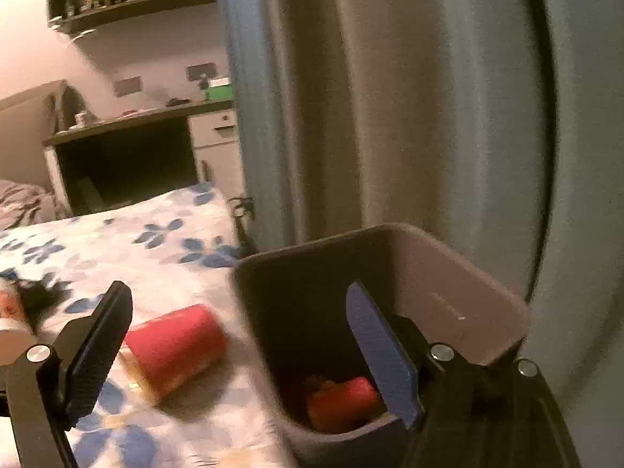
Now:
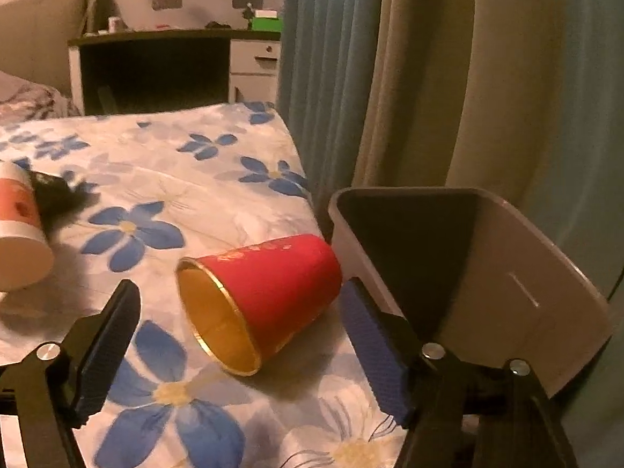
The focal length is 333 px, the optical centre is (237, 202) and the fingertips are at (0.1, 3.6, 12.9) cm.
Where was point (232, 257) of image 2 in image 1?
[138, 328]
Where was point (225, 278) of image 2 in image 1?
[127, 343]
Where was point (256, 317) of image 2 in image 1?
[146, 366]
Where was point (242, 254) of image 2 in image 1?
[147, 325]
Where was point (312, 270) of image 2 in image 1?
[192, 332]
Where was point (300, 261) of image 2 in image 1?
[184, 326]
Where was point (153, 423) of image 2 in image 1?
[100, 440]
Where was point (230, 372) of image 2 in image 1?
[151, 406]
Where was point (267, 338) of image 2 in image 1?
[157, 379]
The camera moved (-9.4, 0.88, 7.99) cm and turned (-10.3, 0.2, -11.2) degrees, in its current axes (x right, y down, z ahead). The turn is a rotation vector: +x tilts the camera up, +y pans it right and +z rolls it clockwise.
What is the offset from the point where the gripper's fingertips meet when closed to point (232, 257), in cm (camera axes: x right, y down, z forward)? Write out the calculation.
Match in image 1: (138, 328)
Lens distortion: too large to triangulate
Depth by eye ~ 18.1 cm
Right of the camera = (x - centre x) * depth / focal length = (232 - 237) * 18.1 / 333 = -0.3 cm
Down from the camera = (y - centre y) * depth / focal length = (257 - 202) * 18.1 / 333 = 3.0 cm
From the fingertips = (right, down, depth) - fingertips = (-0.3, 3.0, 18.1) - (0.1, 3.6, 12.9) = (-0.4, -0.6, 5.2) cm
Between the fingers? no
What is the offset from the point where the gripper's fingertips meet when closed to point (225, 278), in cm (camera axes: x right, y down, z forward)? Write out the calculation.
Match in image 1: (127, 343)
Lens distortion: too large to triangulate
Depth by eye ~ 16.0 cm
Right of the camera = (x - centre x) * depth / focal length = (225 - 237) * 16.0 / 333 = -0.6 cm
Down from the camera = (y - centre y) * depth / focal length = (278 - 202) * 16.0 / 333 = 3.7 cm
From the fingertips = (right, down, depth) - fingertips = (-0.6, 3.7, 16.0) - (0.1, 3.6, 12.9) = (-0.7, 0.1, 3.1) cm
Between the fingers? no
